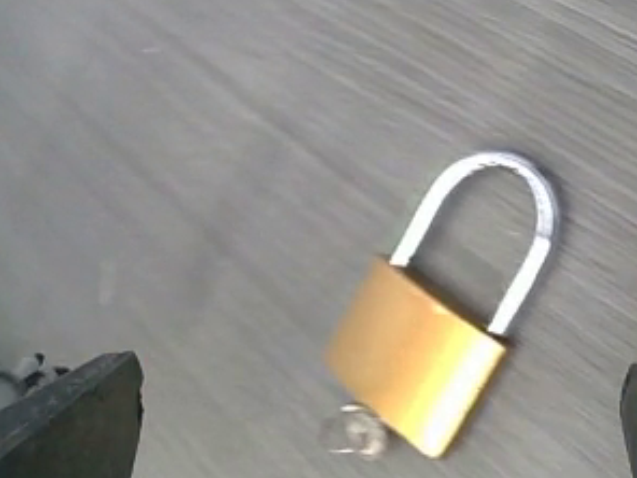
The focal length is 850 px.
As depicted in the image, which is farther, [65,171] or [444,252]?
[65,171]

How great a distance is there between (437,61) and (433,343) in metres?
0.11

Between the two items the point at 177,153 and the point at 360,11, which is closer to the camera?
the point at 360,11

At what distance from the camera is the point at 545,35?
0.30 meters

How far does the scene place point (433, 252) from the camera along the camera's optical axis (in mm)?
326

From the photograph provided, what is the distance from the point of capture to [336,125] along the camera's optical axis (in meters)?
0.37

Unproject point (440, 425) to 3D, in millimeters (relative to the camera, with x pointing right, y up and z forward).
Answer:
(44, -67, 298)

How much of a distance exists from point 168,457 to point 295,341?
9.9cm

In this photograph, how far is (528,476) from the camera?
0.29 metres

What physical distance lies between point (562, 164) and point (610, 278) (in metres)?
0.04

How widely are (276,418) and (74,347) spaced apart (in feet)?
0.51

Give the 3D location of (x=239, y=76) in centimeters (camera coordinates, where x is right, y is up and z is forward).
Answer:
(-3.6, 7.7, 40.9)

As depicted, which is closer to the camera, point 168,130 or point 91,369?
point 91,369

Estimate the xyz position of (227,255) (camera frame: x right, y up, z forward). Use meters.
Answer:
(-0.042, -0.008, 0.401)

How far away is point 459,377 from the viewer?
0.29 m

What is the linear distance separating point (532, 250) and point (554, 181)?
0.03 metres

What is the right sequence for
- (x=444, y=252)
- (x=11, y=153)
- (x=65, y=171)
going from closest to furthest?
(x=444, y=252)
(x=65, y=171)
(x=11, y=153)

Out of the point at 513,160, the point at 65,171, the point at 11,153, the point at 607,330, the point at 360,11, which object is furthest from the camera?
the point at 11,153

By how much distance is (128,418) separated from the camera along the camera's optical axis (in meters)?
0.14

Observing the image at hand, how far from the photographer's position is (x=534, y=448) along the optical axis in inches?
11.40

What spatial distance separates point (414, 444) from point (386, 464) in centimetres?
3.2

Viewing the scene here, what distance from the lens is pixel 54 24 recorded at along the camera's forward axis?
0.52 m

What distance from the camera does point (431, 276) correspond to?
325mm
